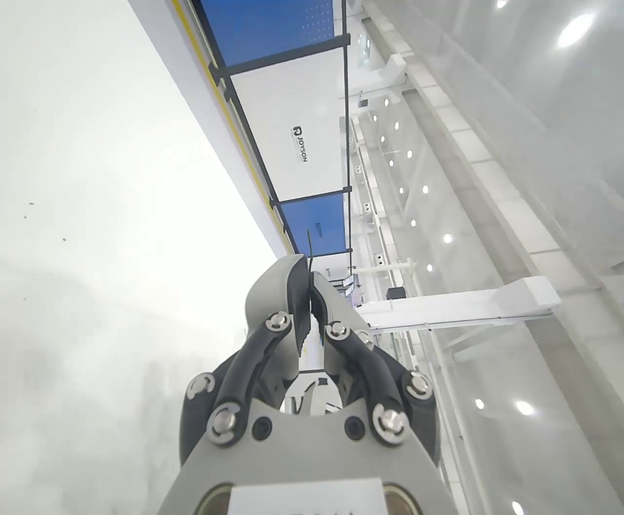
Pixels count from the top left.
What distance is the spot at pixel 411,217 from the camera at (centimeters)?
roughly 548.6 cm
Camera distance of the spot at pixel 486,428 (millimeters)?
roughly 3918 mm
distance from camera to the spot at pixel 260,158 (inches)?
roughly 88.3 in
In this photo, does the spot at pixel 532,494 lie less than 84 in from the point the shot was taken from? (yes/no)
no
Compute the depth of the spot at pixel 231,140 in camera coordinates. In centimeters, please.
roughly 186.3 cm
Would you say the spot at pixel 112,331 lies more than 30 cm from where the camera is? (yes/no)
no
